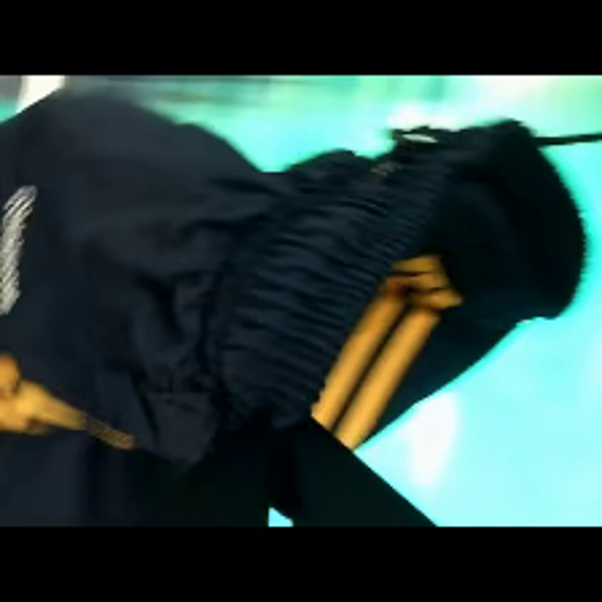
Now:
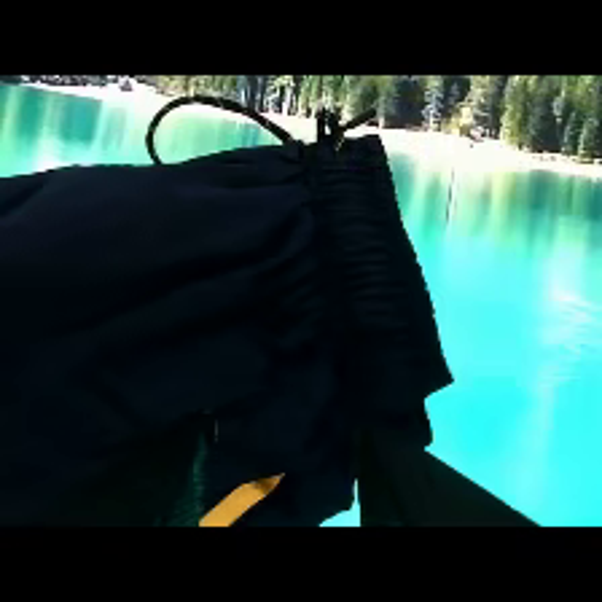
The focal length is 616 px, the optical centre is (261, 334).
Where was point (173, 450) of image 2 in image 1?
on the gripper
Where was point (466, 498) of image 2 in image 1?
on the gripper
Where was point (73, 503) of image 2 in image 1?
on the gripper
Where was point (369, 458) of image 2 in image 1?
on the gripper
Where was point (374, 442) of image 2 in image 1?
on the gripper
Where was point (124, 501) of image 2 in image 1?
on the gripper
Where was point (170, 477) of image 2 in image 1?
on the gripper
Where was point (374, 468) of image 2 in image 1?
on the gripper
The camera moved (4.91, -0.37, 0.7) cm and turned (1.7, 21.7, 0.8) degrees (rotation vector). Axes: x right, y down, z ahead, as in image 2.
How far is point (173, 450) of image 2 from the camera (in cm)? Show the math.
Match in image 1: it moves with the camera, so can't triangulate
Depth ≈ 12.9 cm
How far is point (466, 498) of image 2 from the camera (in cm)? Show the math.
Match in image 1: it moves with the camera, so can't triangulate
Depth ≈ 11.3 cm
